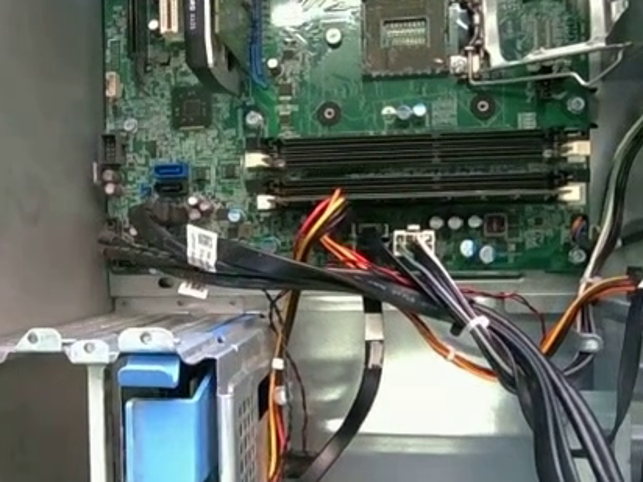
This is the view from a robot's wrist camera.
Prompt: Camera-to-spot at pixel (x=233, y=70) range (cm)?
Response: 28.6 centimetres.

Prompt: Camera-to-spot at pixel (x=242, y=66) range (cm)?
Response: 29.5 centimetres.

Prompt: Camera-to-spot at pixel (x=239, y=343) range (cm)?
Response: 21.7 centimetres.

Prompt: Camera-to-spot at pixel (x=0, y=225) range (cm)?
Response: 23.6 centimetres.

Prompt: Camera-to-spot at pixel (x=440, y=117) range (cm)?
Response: 31.0 centimetres.

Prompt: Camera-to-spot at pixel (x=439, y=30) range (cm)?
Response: 30.9 centimetres.

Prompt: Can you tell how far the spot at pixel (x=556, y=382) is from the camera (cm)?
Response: 23.3 centimetres.

